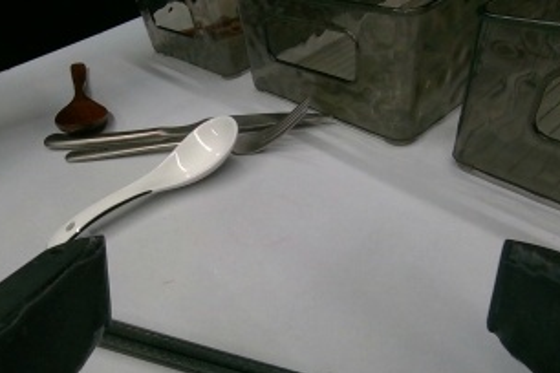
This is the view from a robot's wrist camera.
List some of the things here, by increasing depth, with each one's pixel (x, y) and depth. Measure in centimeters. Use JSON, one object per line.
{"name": "transparent gray plastic bin", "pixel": [392, 70], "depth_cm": 20.9}
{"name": "white spoon", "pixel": [209, 145], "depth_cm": 24.7}
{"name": "metal fork", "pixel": [255, 141], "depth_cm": 26.3}
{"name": "metal knife", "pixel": [134, 149], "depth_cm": 28.8}
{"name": "metal knife", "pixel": [158, 138], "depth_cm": 29.4}
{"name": "brown wooden spoon", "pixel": [83, 114], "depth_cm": 31.5}
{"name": "transparent gray plastic bin", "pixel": [207, 35], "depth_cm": 33.7}

